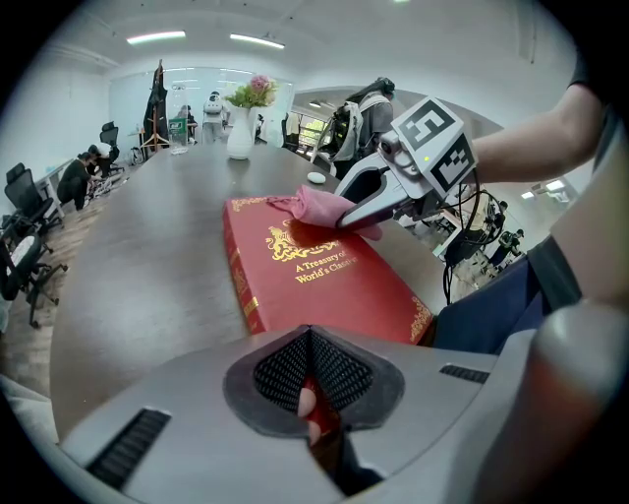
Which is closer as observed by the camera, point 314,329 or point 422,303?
point 314,329

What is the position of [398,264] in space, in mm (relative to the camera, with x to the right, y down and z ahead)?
(186, 27, 287)

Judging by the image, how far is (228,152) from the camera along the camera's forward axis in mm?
488

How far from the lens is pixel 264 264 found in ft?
0.464

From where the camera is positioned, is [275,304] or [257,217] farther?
[257,217]

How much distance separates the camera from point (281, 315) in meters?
0.110

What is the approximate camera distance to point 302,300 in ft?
0.410

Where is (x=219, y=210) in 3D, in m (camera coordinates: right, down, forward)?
(-0.175, -0.079, 0.254)

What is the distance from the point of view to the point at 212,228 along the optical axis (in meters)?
0.215

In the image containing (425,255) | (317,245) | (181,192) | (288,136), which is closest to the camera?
(317,245)

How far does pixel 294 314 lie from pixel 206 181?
1.353 ft

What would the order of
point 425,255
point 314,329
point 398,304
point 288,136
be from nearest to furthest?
point 314,329, point 398,304, point 425,255, point 288,136

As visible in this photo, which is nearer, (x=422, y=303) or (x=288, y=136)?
(x=422, y=303)

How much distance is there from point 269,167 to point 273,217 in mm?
428

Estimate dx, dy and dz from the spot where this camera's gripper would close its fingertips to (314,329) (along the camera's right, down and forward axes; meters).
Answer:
(-0.005, 0.004, -0.008)

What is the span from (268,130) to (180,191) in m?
4.781

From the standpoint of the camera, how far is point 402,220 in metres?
2.433

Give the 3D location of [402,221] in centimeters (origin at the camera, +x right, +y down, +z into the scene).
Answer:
(167.8, -54.0, 243.7)

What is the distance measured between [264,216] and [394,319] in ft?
0.646

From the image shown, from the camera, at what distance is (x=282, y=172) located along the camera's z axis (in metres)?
0.500

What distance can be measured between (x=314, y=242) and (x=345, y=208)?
65mm

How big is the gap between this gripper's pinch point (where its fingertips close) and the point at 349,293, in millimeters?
46

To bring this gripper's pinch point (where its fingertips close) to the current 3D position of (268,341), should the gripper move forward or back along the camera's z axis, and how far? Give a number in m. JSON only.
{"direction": "back", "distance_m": 0.029}

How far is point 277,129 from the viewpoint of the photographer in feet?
10.610

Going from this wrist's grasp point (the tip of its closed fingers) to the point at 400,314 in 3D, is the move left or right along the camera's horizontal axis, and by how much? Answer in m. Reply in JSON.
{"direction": "right", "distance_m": 0.085}

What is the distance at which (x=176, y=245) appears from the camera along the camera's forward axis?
171 mm

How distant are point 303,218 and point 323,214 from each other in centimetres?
2.7
